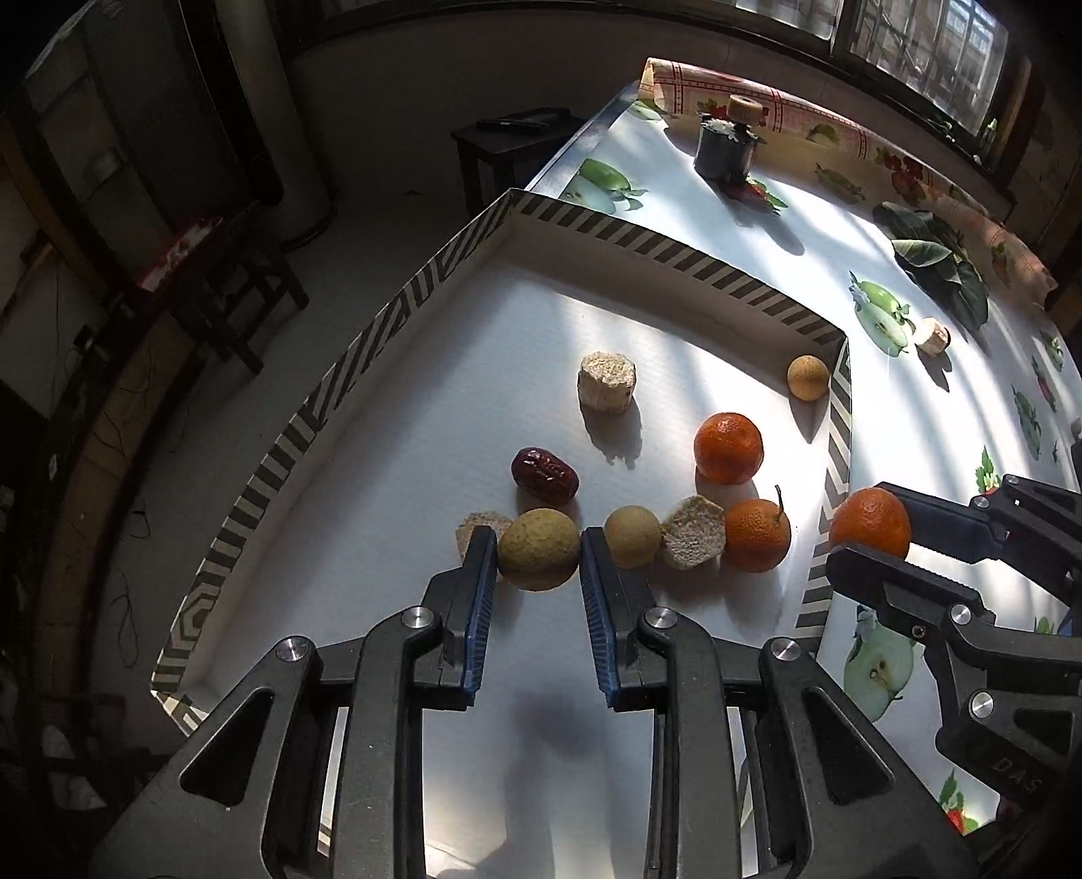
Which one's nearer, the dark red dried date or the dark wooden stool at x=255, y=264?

From the camera's viewpoint, the closer of the dark red dried date and the dark wooden stool at x=255, y=264 is the dark red dried date.

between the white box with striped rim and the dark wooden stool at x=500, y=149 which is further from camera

Of the pair the white box with striped rim and the dark wooden stool at x=500, y=149, the one farther out is the dark wooden stool.

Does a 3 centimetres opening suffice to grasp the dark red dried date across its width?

yes

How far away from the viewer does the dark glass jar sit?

The depth of the dark glass jar is 29.0 centimetres.

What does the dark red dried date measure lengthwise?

Tip to tip, the dark red dried date measures about 2.9 centimetres.

